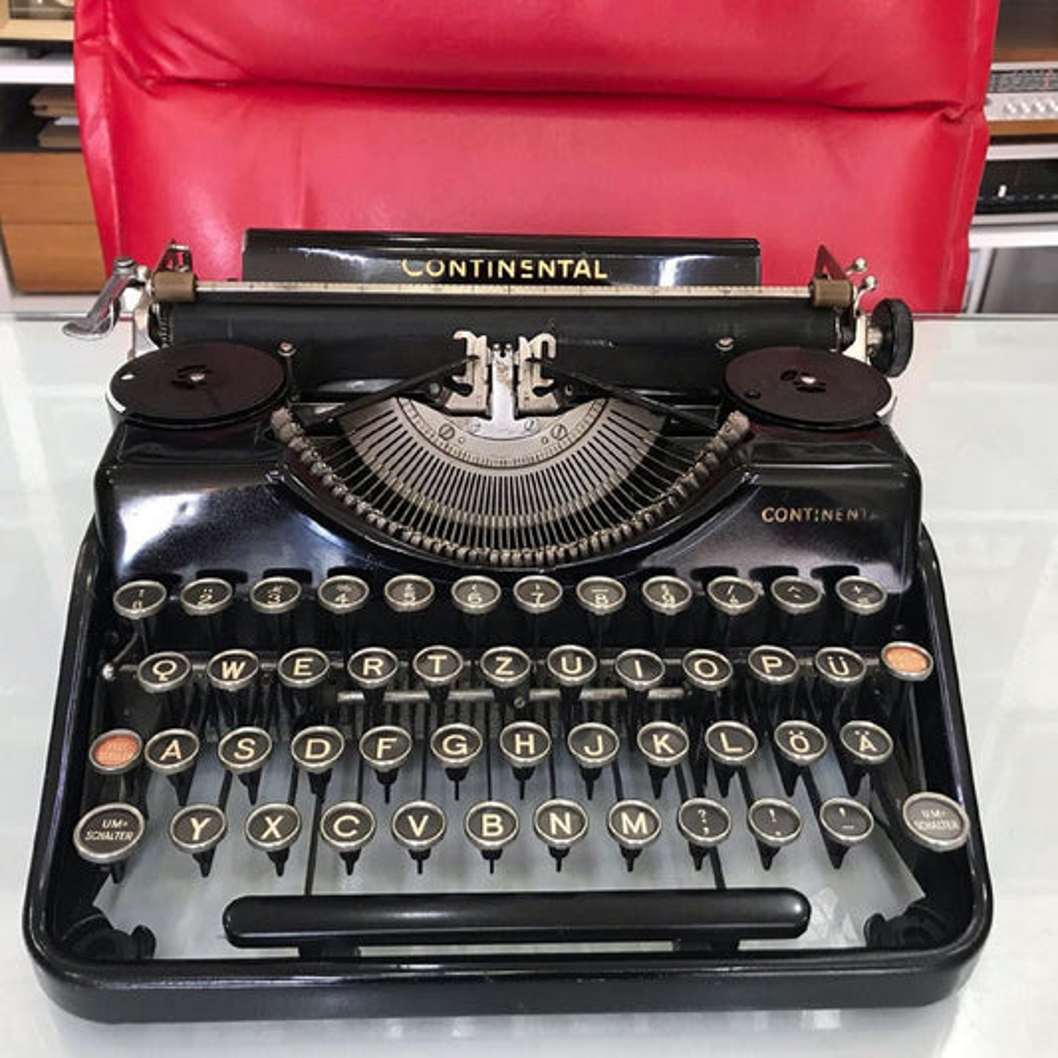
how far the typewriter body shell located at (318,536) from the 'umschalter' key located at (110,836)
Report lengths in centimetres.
approx. 11.7 cm

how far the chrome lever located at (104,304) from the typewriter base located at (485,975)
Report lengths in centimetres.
approx. 28.5 cm

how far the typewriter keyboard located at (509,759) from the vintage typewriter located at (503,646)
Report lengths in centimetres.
approx. 5.2 cm

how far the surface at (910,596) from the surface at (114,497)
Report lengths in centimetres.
approx. 26.4 cm

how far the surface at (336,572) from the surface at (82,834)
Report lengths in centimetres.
approx. 11.7 cm

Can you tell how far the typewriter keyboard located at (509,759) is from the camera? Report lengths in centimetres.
approx. 56.9 cm

